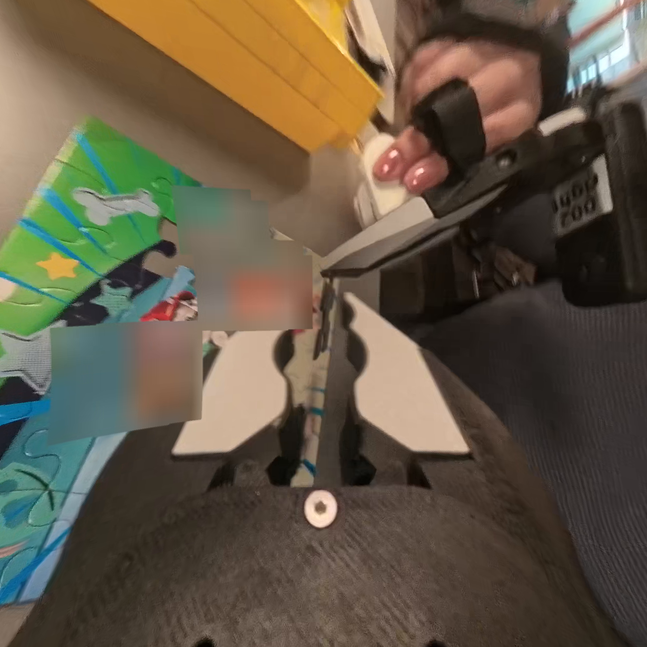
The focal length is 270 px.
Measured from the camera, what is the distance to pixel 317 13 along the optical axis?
20.6 centimetres

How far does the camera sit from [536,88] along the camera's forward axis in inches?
5.49

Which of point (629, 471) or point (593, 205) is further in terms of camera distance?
point (629, 471)

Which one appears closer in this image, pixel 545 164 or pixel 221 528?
pixel 221 528

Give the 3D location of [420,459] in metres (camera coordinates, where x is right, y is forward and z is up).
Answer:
(0.022, 0.063, -0.031)

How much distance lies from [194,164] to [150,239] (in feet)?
0.264

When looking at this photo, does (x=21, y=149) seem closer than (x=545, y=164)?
No

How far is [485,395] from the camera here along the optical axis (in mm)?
300

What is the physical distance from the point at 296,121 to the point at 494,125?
0.692 feet

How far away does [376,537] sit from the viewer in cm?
4.7

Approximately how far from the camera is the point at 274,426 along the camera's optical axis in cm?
6.9

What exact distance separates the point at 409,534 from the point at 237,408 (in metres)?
0.049

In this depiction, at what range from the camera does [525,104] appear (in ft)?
0.455

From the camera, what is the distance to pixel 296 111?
0.879 ft

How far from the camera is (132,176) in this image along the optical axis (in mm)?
191

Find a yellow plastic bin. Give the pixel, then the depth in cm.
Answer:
(280, 70), 23.1 cm

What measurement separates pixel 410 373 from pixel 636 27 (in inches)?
278.01

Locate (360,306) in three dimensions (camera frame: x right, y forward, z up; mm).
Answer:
(16, 119, 7)

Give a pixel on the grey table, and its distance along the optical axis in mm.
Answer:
(105, 77), 192 mm
